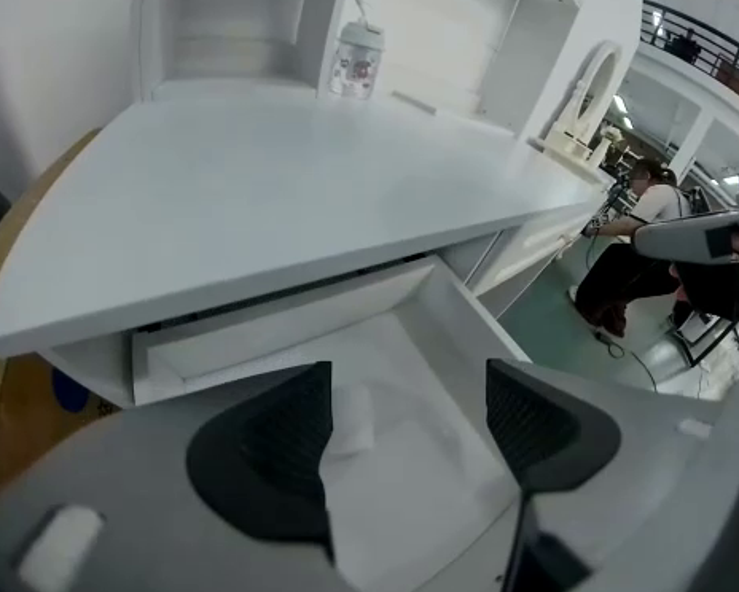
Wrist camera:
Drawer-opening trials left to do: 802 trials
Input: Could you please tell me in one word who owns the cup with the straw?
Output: Unknown
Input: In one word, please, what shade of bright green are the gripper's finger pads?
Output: Black
Input: If you measured straight from point (311, 298) to the drawer floor at (429, 463) with a ruler, what would you get? Use inches. Round it.
Output: 8
Input: What's the distance to the drawer floor at (429, 463) from the camera position? Use inches. Round it.
Output: 9
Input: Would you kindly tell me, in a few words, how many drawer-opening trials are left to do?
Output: 802 trials left
Input: Is it point (572, 290) or point (545, 333) that's farther from the camera?
Output: point (572, 290)
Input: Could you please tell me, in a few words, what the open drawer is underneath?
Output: The white desktop
Input: Between point (196, 153) and point (324, 377), which is at greater depth?
Output: point (196, 153)
